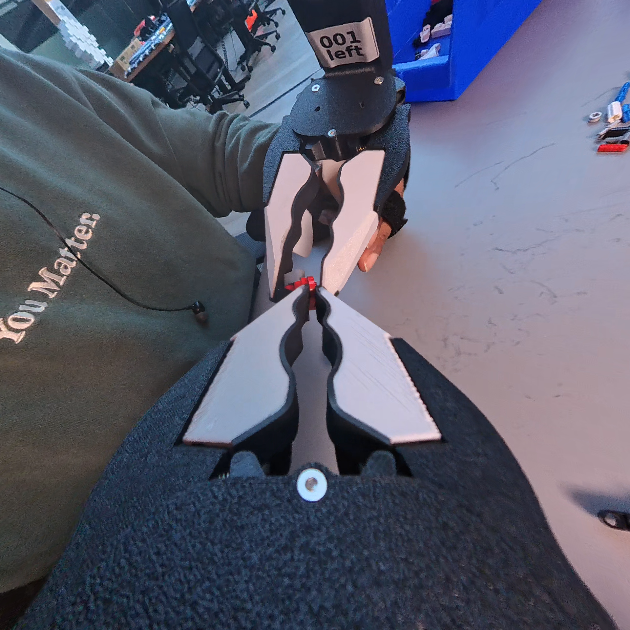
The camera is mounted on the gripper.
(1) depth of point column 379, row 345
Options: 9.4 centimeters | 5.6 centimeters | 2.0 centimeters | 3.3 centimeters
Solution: 9.4 centimeters
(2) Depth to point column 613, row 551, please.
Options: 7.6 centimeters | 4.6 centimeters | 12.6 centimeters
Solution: 12.6 centimeters
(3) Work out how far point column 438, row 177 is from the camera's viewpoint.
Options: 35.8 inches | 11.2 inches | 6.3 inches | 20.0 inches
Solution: 11.2 inches
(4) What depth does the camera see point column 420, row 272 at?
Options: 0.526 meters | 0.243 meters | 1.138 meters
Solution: 0.243 meters
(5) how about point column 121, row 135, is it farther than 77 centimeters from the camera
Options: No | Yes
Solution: No
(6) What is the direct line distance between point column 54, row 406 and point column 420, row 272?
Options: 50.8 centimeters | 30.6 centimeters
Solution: 30.6 centimeters
